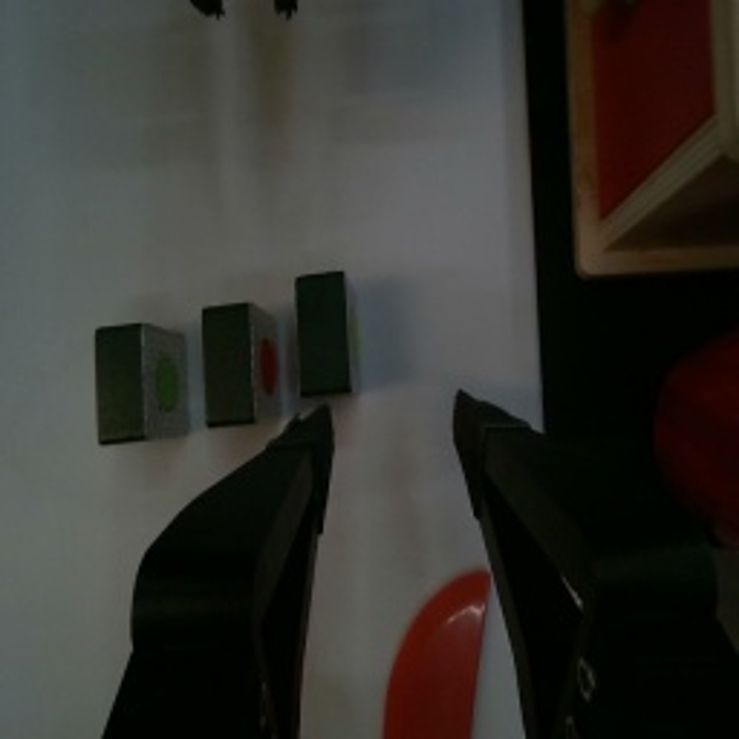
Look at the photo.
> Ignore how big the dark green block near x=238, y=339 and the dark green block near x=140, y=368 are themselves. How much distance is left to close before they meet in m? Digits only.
0.02
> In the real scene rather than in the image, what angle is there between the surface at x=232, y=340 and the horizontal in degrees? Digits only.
1
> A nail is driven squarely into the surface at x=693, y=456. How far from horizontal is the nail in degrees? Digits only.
5
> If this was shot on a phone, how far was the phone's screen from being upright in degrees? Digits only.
85
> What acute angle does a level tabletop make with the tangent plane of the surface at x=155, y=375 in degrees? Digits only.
87
